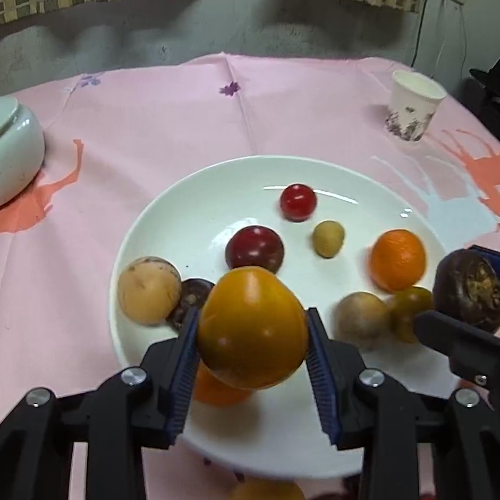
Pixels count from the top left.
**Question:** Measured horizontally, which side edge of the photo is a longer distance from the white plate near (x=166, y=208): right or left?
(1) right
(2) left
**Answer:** (1)

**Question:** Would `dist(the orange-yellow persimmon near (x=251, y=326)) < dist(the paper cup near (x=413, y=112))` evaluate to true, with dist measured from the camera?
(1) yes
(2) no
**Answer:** (1)

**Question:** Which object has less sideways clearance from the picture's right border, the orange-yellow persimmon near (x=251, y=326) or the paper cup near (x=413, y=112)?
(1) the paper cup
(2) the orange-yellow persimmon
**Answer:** (1)

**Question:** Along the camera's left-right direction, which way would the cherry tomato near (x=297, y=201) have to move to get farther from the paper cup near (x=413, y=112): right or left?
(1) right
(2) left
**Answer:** (2)

